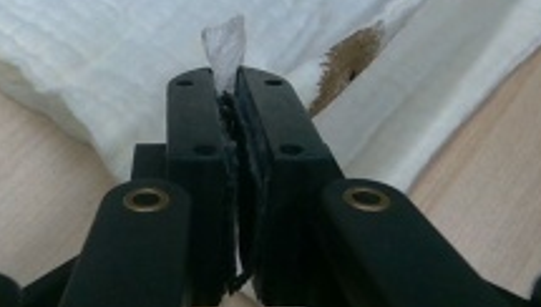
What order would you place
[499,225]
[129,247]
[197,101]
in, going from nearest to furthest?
[129,247] < [197,101] < [499,225]

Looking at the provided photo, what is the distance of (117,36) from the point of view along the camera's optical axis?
0.509 ft

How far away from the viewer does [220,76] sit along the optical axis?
0.399 feet

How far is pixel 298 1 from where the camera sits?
17.6cm

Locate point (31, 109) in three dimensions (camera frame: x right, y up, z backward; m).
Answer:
(-0.069, 0.013, -0.149)

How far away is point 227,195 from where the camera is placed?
0.086 meters

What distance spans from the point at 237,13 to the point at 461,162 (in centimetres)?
8.0

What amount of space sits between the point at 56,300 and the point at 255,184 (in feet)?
0.121

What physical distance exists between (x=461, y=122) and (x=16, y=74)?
5.20 inches

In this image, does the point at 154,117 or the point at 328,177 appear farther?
the point at 154,117

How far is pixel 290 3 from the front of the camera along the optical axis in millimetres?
175

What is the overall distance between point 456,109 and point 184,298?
135mm

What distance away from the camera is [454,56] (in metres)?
0.183

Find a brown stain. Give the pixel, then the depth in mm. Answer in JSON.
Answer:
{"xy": [348, 56], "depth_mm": 170}

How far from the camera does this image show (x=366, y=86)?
0.173 m

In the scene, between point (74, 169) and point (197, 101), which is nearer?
point (197, 101)

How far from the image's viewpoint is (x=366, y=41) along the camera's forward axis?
6.81 inches

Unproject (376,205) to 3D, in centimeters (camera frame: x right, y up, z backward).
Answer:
(1.4, -0.7, -7.8)
